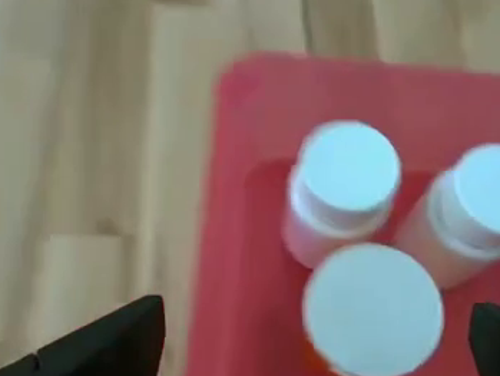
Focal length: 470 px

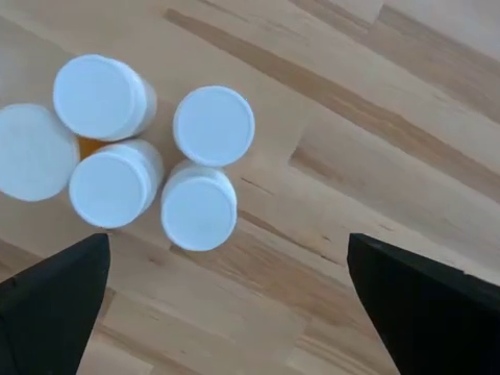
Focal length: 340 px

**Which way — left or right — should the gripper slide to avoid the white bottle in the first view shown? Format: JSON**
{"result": "left"}

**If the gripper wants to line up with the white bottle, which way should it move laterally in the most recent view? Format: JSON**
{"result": "left"}

